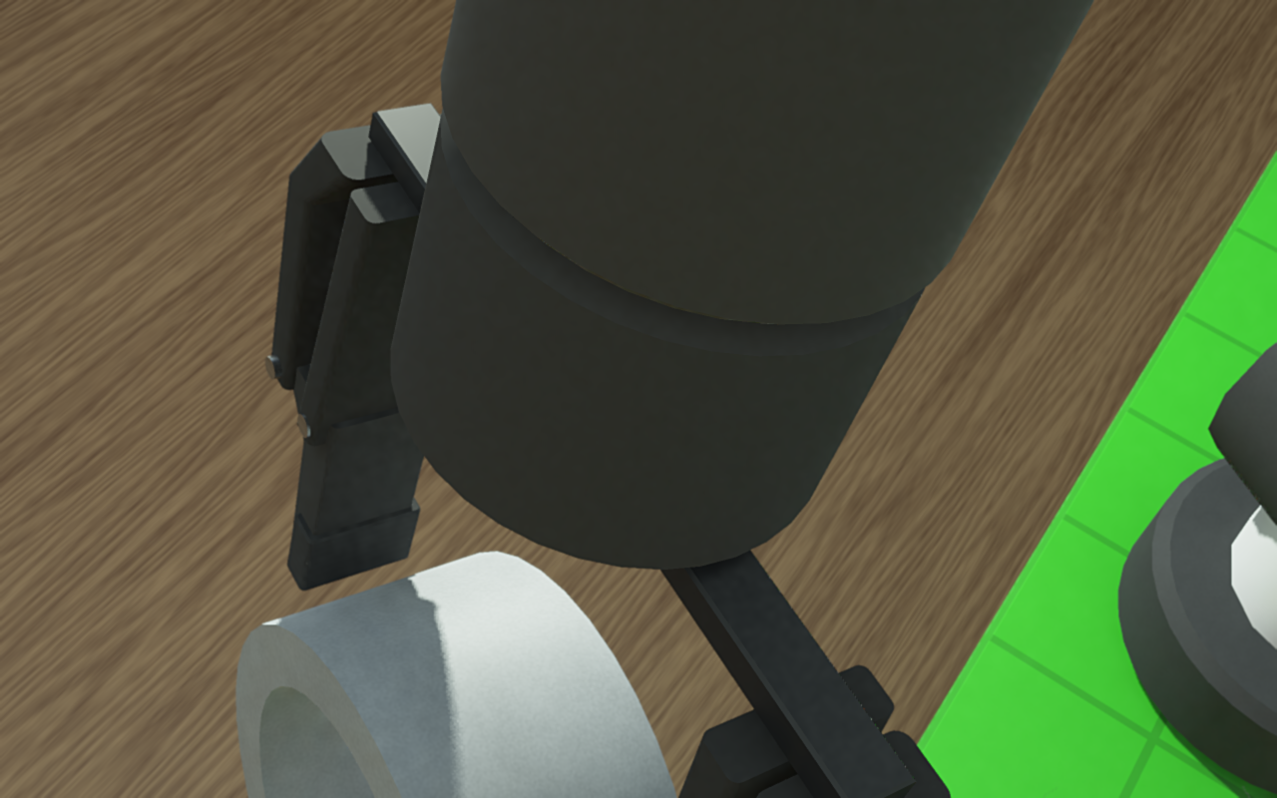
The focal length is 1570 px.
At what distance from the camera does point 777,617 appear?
Roughly 20.3 centimeters from the viewpoint.

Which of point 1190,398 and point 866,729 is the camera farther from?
Point 1190,398 lies farther out.

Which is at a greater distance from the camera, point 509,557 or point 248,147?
Point 248,147 is farther.

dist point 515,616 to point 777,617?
They're about 9.9 centimeters apart.

